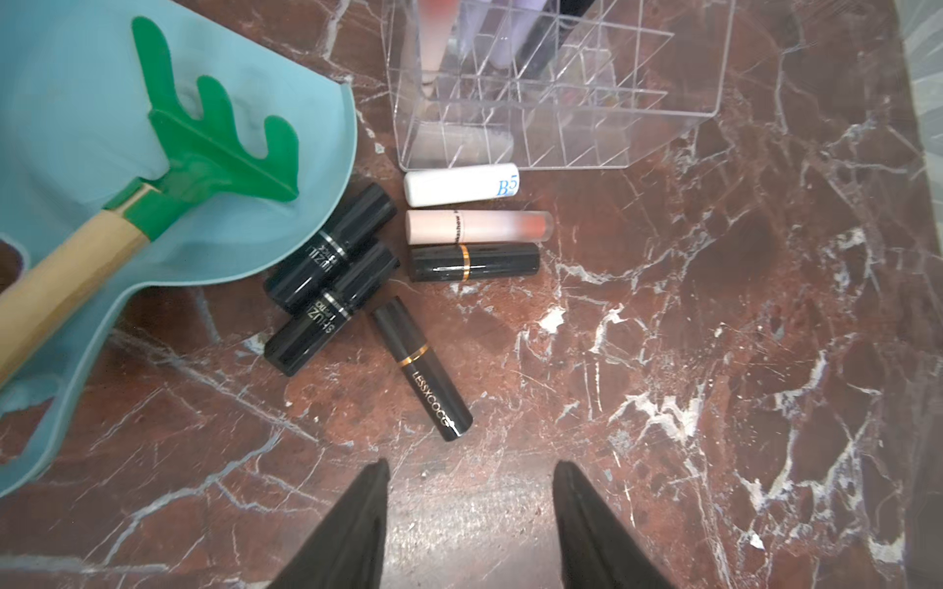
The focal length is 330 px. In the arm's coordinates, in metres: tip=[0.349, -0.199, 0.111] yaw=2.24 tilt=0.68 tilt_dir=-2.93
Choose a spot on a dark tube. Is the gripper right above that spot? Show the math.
Dark tube: pixel (423, 369)
Spot straight below the gripper: (411, 409)
Error right in the picture ≈ 0.002 m
Error up in the picture ≈ 0.022 m
Picture right, in the arm's axes = (cos(yaw), sin(yaw)) = (cos(2.24), sin(2.24)) = (-0.620, 0.784)
Picture up, in the arm's axes = (-sin(yaw), cos(yaw)) = (-0.784, -0.620)
Move = error right × picture right + error up × picture up = 0.002 × (-0.620, 0.784) + 0.022 × (-0.784, -0.620) = (-0.018, -0.012) m
New position = tip + move = (0.349, -0.199) + (-0.018, -0.012) = (0.331, -0.211) m
Length of the move = √((-0.018)² + (-0.012)²) = 0.022 m
Lined up (within 0.02 m)? 0.022 ≥ 0.02, so no
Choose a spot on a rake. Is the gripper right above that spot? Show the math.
Rake: pixel (213, 148)
Spot straight below the gripper: (411, 409)
Error right in the picture ≈ -0.100 m
Error up in the picture ≈ 0.122 m
Picture right, in the arm's axes = (cos(yaw), sin(yaw)) = (cos(2.24), sin(2.24)) = (-0.620, 0.784)
Picture up, in the arm's axes = (-sin(yaw), cos(yaw)) = (-0.784, -0.620)
Move = error right × picture right + error up × picture up = -0.100 × (-0.620, 0.784) + 0.122 × (-0.784, -0.620) = (-0.034, -0.154) m
New position = tip + move = (0.349, -0.199) + (-0.034, -0.154) = (0.315, -0.353) m
Length of the move = √((-0.034)² + (-0.154)²) = 0.158 m
Lined up (within 0.02 m)? 0.158 ≥ 0.02, so no
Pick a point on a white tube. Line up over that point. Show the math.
White tube: pixel (461, 184)
Spot straight below the gripper: (411, 409)
Error right in the picture ≈ 0.023 m
Error up in the picture ≈ 0.121 m
Picture right, in the arm's axes = (cos(yaw), sin(yaw)) = (cos(2.24), sin(2.24)) = (-0.620, 0.784)
Picture up, in the arm's axes = (-sin(yaw), cos(yaw)) = (-0.784, -0.620)
Move = error right × picture right + error up × picture up = 0.023 × (-0.620, 0.784) + 0.121 × (-0.784, -0.620) = (-0.109, -0.057) m
New position = tip + move = (0.349, -0.199) + (-0.109, -0.057) = (0.240, -0.256) m
Length of the move = √((-0.109)² + (-0.057)²) = 0.123 m
Lined up already (within 0.02 m)? 0.123 ≥ 0.02, so no
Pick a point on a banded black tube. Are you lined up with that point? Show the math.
Banded black tube: pixel (474, 262)
Spot straight below the gripper: (411, 409)
Error right in the picture ≈ 0.031 m
Error up in the picture ≈ 0.078 m
Picture right, in the arm's axes = (cos(yaw), sin(yaw)) = (cos(2.24), sin(2.24)) = (-0.620, 0.784)
Picture up, in the arm's axes = (-sin(yaw), cos(yaw)) = (-0.784, -0.620)
Move = error right × picture right + error up × picture up = 0.031 × (-0.620, 0.784) + 0.078 × (-0.784, -0.620) = (-0.080, -0.024) m
New position = tip + move = (0.349, -0.199) + (-0.080, -0.024) = (0.269, -0.223) m
Length of the move = √((-0.080)² + (-0.024)²) = 0.084 m
Lined up (within 0.02 m)? 0.084 ≥ 0.02, so no
